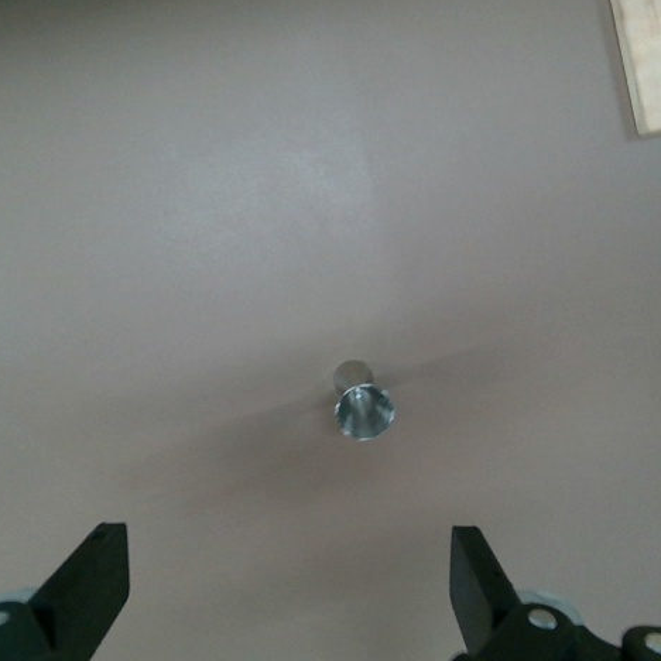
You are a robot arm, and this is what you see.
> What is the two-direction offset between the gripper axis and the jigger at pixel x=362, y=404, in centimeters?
Right: 4.0cm, down: 2.8cm.
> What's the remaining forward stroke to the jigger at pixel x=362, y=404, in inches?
11.6in.
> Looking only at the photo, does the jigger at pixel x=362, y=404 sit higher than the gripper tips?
Yes.
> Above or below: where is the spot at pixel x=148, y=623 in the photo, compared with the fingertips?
Below.
